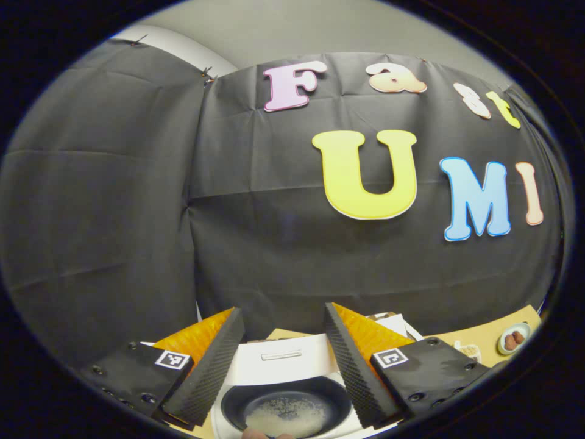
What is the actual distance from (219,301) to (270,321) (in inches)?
9.19

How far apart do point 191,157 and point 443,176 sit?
1005 millimetres

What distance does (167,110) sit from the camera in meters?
0.588

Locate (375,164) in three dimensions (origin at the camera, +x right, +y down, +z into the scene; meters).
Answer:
(0.273, -0.206, 0.577)

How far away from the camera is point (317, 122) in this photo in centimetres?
63.5

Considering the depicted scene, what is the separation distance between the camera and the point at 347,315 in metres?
0.122

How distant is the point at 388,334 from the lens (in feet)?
0.284

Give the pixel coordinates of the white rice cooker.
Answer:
(283,359)

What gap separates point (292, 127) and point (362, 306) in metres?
0.771

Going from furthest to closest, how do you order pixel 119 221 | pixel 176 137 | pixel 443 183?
1. pixel 176 137
2. pixel 443 183
3. pixel 119 221

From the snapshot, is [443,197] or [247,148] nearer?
[443,197]

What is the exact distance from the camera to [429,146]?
1.653 ft

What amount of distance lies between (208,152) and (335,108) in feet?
1.853

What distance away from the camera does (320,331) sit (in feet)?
1.982

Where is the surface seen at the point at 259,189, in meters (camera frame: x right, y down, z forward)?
(-0.115, -0.122, 0.678)

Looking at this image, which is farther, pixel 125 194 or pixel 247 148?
pixel 247 148

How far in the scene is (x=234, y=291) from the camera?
0.684m

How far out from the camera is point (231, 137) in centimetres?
72.7
